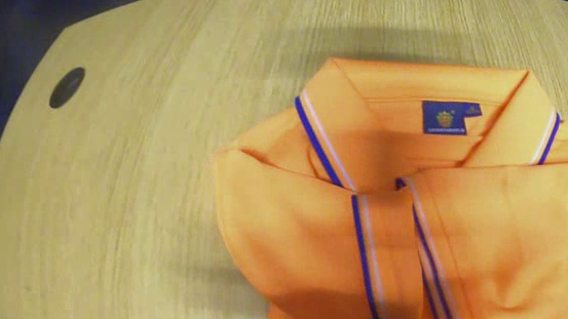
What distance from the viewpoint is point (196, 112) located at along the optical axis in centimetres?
25.2

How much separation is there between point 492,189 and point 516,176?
0.017m

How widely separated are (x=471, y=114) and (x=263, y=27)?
199 mm

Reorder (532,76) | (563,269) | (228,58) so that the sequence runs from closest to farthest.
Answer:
(563,269)
(532,76)
(228,58)

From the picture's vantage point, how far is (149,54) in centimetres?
30.8

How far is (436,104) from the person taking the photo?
0.194 m

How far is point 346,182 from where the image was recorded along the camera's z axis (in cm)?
18.4

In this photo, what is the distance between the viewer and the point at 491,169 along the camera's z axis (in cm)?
15.4

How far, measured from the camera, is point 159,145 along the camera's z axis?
24.9cm

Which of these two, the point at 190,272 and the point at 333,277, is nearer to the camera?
the point at 333,277

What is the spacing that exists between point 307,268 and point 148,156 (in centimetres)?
16.3

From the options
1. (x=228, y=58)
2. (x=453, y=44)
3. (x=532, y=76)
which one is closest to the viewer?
(x=532, y=76)

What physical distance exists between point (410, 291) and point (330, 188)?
0.077 metres

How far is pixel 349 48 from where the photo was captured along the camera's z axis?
24.3 cm

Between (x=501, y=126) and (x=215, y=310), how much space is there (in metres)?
0.224

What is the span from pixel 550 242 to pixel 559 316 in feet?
0.180

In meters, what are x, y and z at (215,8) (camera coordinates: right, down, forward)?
(-0.088, -0.179, 0.315)

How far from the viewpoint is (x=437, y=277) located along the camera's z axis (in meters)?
0.145

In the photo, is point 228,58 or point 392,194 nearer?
point 392,194

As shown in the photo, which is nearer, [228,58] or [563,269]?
[563,269]

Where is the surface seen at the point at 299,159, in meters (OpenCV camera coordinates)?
(0.009, 0.000, 0.199)

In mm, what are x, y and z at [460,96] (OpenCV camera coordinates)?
(112, -50, 190)

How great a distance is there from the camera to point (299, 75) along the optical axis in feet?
0.794
